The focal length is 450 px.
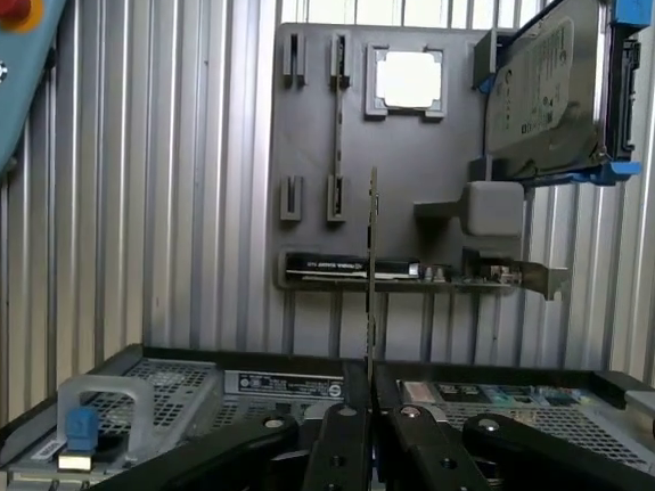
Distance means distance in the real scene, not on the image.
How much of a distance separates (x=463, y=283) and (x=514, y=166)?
91 mm

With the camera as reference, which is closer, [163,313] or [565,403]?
[565,403]

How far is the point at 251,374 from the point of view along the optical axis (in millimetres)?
365

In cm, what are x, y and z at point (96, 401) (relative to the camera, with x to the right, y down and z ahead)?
(-15.0, 10.2, 29.0)

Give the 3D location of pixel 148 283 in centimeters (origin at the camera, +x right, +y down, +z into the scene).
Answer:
(-14.9, 3.2, 37.4)

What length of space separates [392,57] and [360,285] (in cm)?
18.2

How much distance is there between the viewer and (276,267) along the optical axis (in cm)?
37.3

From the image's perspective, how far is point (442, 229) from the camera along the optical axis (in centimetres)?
37.0

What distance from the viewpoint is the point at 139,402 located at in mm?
243

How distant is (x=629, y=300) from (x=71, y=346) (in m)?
0.48

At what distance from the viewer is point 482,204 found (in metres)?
0.23

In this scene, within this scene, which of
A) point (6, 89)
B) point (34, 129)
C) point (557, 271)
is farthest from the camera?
point (34, 129)

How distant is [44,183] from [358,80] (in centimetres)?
27.0

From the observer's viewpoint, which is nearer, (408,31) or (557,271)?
(557,271)

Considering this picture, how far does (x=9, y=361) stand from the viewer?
1.224 ft

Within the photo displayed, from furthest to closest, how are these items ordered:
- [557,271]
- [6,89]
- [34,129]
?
[34,129]
[6,89]
[557,271]

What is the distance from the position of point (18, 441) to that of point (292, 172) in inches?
9.74

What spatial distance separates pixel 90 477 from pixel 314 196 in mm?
239

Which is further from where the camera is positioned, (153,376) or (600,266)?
(600,266)

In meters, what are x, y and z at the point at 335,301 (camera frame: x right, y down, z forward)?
(0.007, 0.047, 0.380)

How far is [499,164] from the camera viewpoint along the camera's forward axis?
0.33 m

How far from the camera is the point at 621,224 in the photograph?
1.251 ft

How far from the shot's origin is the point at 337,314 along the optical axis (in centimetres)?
38.1
